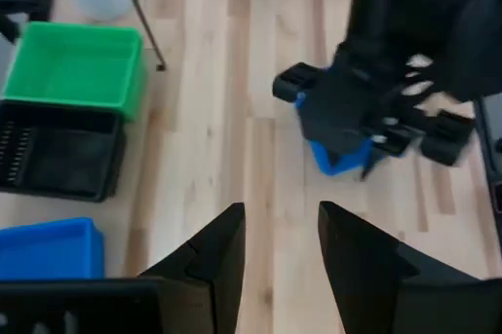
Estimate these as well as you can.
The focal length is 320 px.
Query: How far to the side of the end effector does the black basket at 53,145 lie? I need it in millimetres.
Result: Left: 296 mm
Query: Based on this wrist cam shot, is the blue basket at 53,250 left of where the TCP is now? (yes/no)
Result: Yes
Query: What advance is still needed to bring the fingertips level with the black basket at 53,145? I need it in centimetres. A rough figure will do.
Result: 33 cm
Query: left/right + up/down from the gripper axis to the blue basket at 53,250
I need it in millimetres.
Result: Left: 269 mm, then down: 191 mm
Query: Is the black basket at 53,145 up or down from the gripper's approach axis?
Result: Down
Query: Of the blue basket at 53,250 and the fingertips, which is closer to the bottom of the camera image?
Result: The blue basket at 53,250
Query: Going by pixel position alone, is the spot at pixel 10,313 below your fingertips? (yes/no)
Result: Yes
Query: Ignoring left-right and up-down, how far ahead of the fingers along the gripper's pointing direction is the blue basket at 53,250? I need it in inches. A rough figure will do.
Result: 10 in
